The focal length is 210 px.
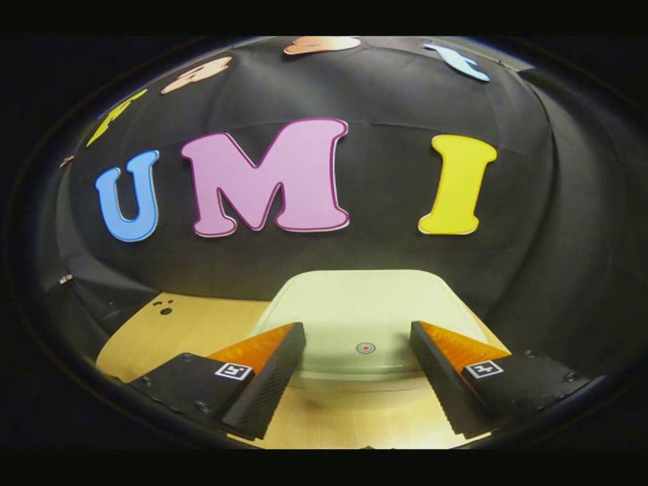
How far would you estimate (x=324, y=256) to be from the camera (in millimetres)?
467

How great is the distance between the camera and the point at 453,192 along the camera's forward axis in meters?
0.362

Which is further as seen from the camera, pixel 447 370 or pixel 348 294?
pixel 348 294

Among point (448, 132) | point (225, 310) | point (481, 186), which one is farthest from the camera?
point (225, 310)

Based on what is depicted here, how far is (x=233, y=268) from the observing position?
50.2cm

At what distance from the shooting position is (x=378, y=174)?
0.359 m

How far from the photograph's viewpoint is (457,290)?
0.526 metres

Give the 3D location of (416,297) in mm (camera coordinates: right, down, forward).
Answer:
(100, 67, 199)

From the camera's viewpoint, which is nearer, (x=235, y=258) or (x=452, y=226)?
(x=452, y=226)

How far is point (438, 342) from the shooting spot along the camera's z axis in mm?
94

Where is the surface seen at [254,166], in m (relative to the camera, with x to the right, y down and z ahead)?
(-0.139, -0.169, 0.350)

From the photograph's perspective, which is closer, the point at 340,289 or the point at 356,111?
the point at 340,289

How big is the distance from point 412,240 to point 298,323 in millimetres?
371

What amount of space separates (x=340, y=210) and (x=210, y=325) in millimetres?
533

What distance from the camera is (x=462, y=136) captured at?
0.288 m

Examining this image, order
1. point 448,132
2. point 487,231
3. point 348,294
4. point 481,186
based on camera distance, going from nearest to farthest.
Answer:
point 348,294 < point 448,132 < point 481,186 < point 487,231

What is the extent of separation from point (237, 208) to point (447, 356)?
17.19 inches

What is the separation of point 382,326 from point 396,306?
0.120 ft

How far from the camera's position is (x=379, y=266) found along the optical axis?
48.0cm

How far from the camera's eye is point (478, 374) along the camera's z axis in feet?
0.151

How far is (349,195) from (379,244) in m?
0.142

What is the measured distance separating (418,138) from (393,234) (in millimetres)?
247

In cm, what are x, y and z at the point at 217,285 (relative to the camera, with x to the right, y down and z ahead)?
(-33.7, 13.8, 54.9)
